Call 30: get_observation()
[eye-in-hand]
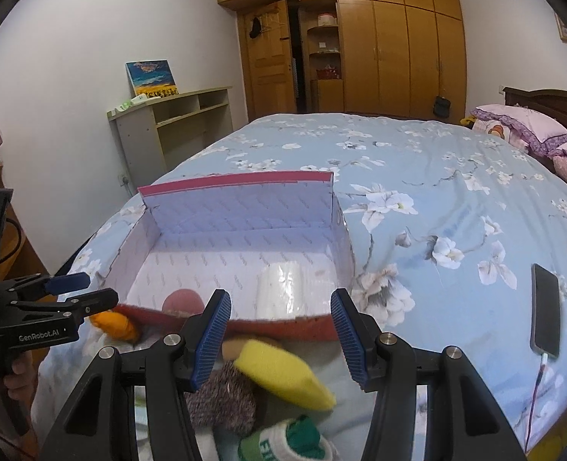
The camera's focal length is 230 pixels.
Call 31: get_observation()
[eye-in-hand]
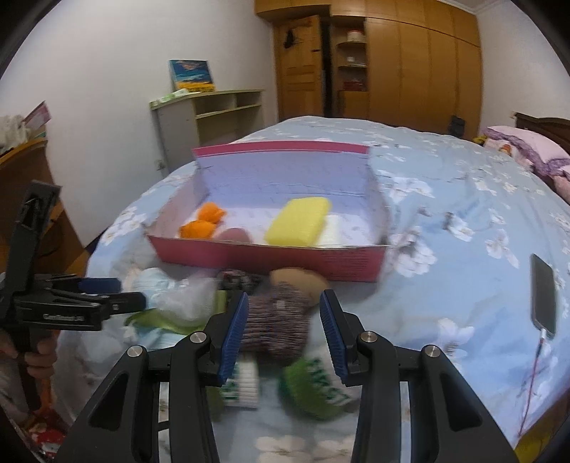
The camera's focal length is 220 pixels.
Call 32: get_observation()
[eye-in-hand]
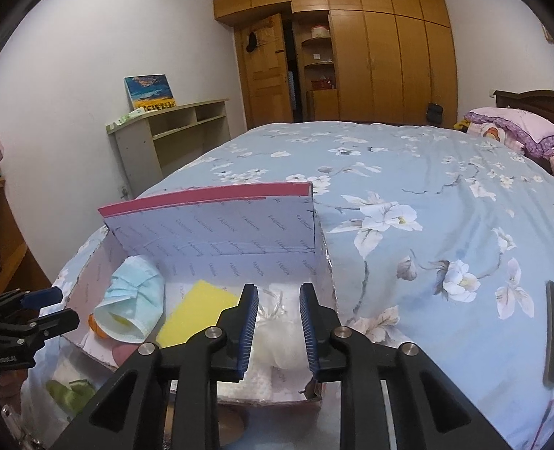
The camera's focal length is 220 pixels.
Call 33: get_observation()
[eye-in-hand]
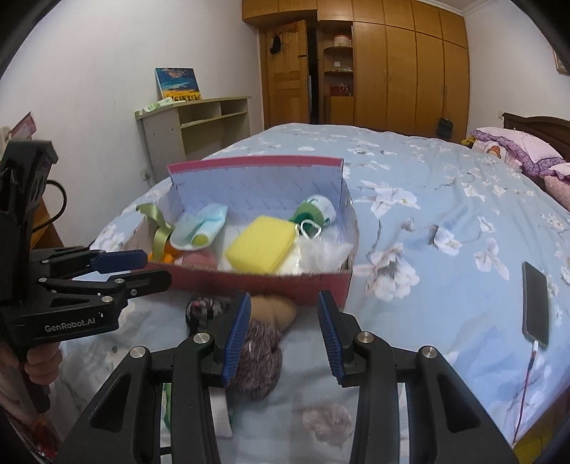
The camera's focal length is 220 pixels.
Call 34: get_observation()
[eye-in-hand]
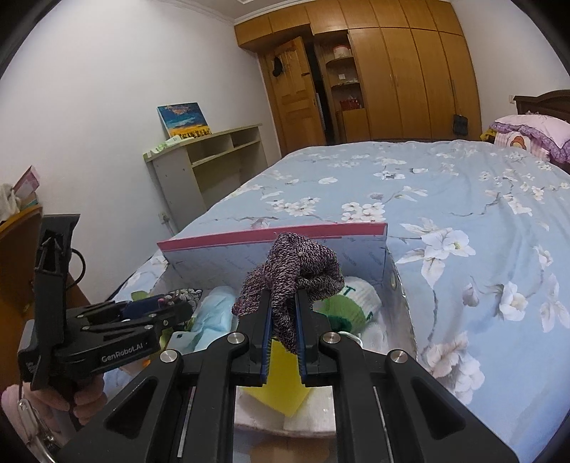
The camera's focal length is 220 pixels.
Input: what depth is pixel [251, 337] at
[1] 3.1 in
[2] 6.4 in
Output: 1
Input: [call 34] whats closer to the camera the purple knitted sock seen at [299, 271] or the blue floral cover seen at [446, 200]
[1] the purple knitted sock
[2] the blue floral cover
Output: 1
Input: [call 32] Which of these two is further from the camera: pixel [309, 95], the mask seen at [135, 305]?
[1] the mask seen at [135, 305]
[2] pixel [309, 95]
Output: 2
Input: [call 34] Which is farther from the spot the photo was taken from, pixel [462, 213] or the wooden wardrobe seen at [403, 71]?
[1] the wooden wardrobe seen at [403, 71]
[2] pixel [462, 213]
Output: 1
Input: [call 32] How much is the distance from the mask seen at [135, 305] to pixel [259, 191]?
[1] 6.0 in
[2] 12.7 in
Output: 1
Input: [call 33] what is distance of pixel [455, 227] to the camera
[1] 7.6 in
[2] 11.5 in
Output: 2
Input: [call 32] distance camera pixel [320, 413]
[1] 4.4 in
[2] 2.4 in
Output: 1
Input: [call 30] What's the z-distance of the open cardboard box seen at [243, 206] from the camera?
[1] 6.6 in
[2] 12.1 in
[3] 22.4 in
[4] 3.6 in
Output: 2
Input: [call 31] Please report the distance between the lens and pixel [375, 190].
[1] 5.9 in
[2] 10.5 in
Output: 2
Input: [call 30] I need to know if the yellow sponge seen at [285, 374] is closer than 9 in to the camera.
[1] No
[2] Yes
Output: 2
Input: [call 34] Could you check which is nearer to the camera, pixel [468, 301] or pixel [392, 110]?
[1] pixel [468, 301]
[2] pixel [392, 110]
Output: 1
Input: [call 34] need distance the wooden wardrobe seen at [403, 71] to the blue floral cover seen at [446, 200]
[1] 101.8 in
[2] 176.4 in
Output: 1
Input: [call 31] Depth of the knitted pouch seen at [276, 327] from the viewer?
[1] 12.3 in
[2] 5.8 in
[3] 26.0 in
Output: 2
